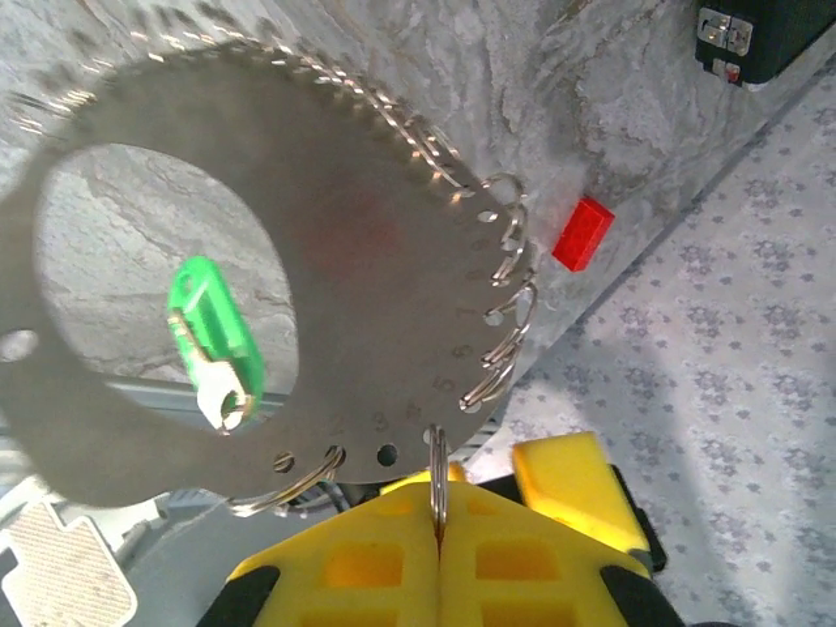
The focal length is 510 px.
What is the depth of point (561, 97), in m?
0.369
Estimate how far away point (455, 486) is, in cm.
8.6
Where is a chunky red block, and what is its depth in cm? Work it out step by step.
Position in the image: (591, 221)
Edges: (565, 265), (600, 204)
Size in the image = sqrt((600 - 565)**2 + (265 - 204)**2) = 70 px
Actual size ~ 6.6 cm
Depth = focal length * actual size / size in the image = 510 * 6.6 / 70 = 48.1 cm
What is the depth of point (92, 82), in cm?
20.4
